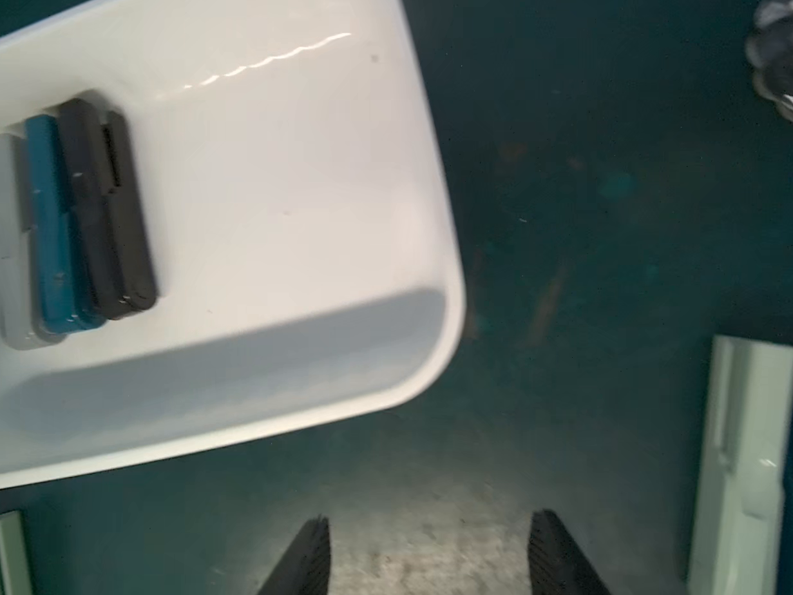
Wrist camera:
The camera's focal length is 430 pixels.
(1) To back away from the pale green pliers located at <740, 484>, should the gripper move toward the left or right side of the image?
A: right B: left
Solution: B
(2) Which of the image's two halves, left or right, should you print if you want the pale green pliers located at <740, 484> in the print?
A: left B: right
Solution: B
